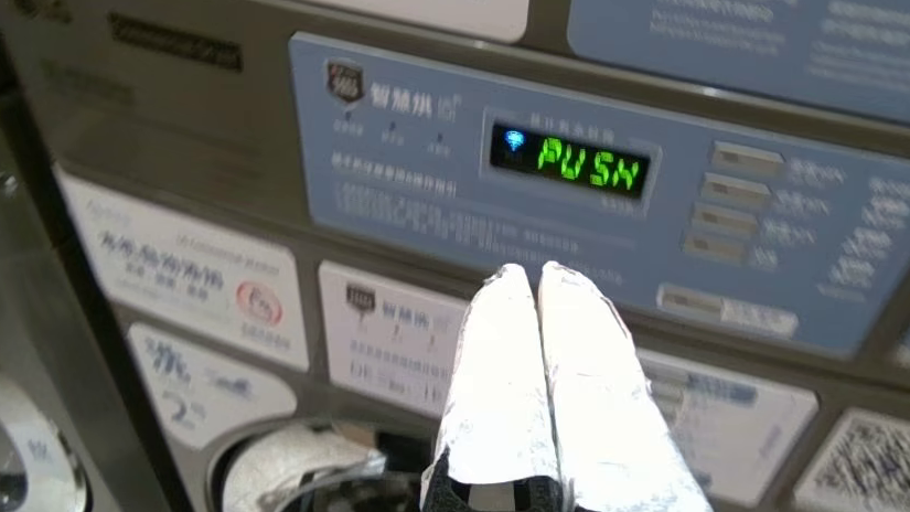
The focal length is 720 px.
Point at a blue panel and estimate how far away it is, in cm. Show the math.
Pixel: (606, 192)
Endpoints: (302, 138), (908, 265)
Apparent size = √((908 − 302)² + (265 − 138)²) = 619 px
True size ≈ 27.8 cm
Depth = focal length × true size ÷ apparent size = 720 × 27.8 ÷ 619 = 32.3 cm
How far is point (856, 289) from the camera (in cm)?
31.2
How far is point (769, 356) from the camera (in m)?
0.353
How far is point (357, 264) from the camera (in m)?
0.398
